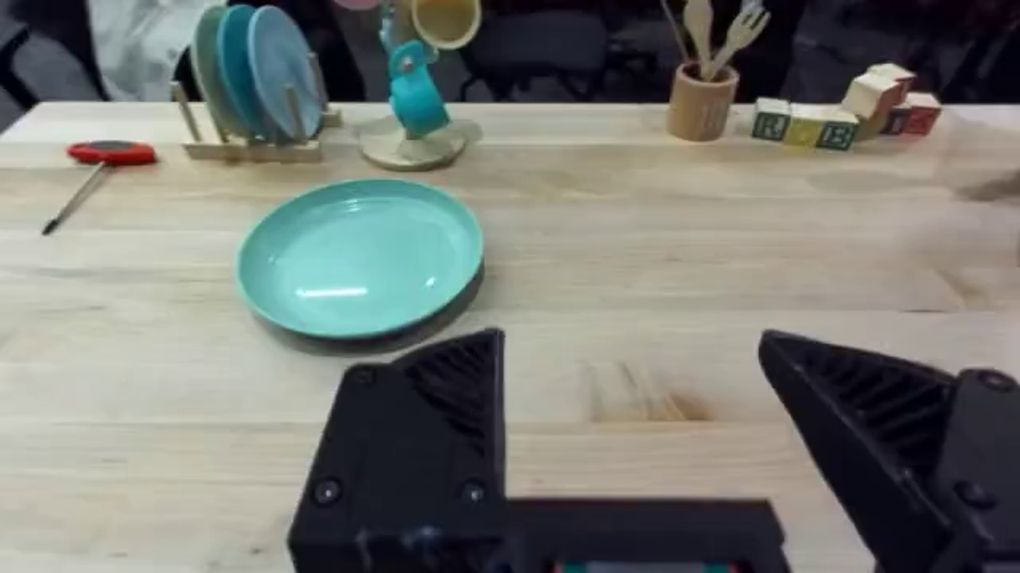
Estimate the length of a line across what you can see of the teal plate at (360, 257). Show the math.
Physical size ≈ 17.6 cm
Edge pixels: (236, 264), (483, 264)
Size in the image = 483 - 236 = 247 px
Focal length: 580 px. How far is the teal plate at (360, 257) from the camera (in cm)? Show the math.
Distance = focal length * physical size / size in the image = 580 * 17.6 / 247 = 41.3 cm
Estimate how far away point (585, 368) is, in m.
0.377
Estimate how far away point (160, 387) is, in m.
0.365
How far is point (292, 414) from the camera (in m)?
0.350
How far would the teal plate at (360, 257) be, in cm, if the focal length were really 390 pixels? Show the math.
Distance = focal length * physical size / size in the image = 390 * 17.6 / 247 = 27.8 cm
